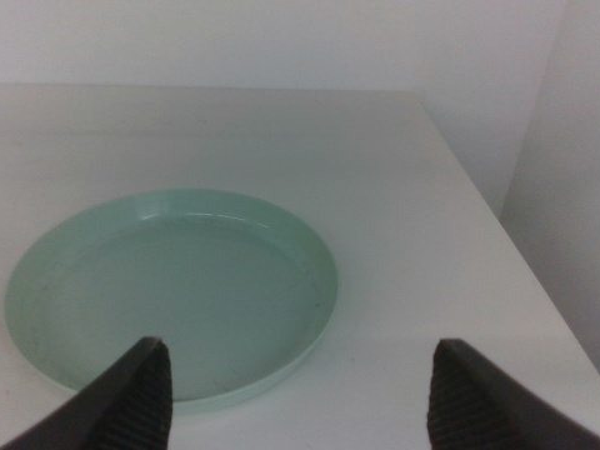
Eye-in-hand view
(1) For alignment with the mint bowl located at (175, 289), what lateral step should the arm take?
[A] left by 0.066 metres
[B] right by 0.066 metres
Solution: A
(2) Please estimate how far the mint bowl lies ahead of the gripper tips along its pointing axis.
[A] 0.207 metres
[B] 0.430 metres
[C] 0.048 metres
[D] 0.100 metres
Solution: A
